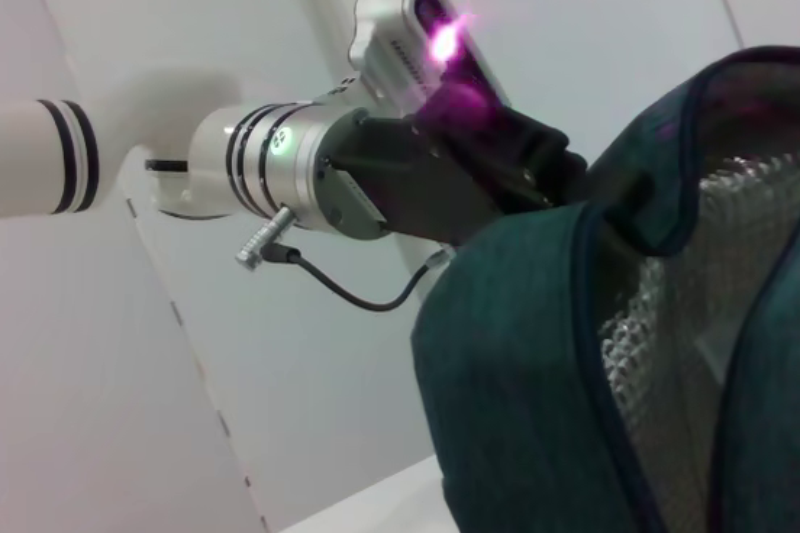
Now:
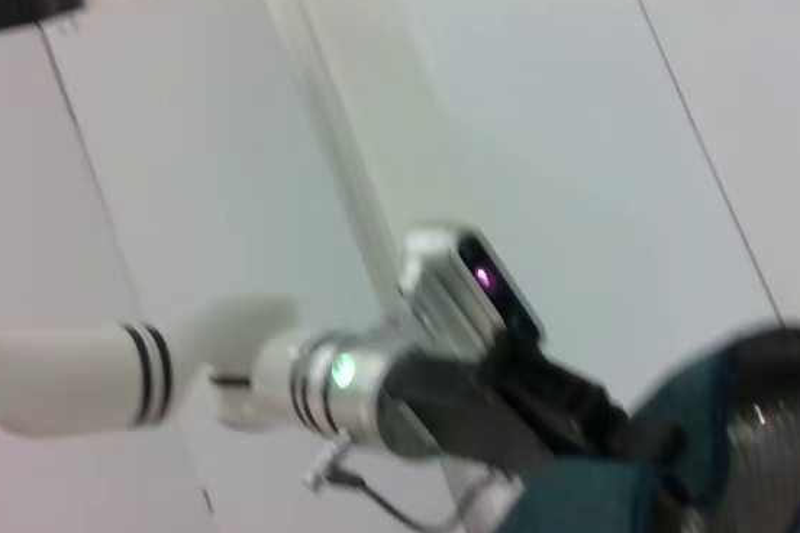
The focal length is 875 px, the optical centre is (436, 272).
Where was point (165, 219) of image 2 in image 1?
[110, 20]
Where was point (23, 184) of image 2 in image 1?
out of view
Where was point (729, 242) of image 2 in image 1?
[715, 16]
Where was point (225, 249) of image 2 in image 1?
[177, 54]
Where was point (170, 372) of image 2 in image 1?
[94, 152]
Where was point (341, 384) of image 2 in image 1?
[277, 156]
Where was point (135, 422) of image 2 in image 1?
[59, 208]
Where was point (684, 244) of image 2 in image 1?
[667, 22]
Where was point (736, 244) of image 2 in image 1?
[723, 17]
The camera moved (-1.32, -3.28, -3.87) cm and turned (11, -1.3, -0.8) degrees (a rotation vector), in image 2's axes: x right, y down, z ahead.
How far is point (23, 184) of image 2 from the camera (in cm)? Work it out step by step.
Same point in image 1: out of view, so can't triangulate
Estimated depth ≈ 124.6 cm
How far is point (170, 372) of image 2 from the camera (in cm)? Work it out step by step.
Same point in image 1: (94, 152)
Lens distortion: small
Corrected for the turn = (94, 152) rotated by (-11, 1.3, 0.8) degrees = (120, 317)
Shift in y = 317 − 372 = -55 px
Pixels from centre = 317 − 272 = 45 px
Depth = (focal length × move down − pixels from centre × move ahead) ÷ shift = (875 × (-3.28) − 45 × (-3.87)) ÷ (-55) = (-2870 − (-174.15)) ÷ (-55) = -2695.85 ÷ (-55) = 49.0 cm
